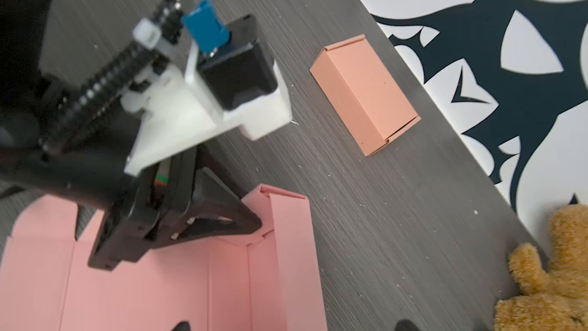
The orange box at (352, 76) stays put while the paper box at (79, 322) is moved to it. Is that move closer to the camera or farther from the camera?
Farther

Which horizontal direction does the paper box at (79, 322) take toward the orange box at (352, 76) in this image, right or left?
Right

When the orange box at (352, 76) is moved to the paper box at (79, 322), is the motion up or down in the image?
Down

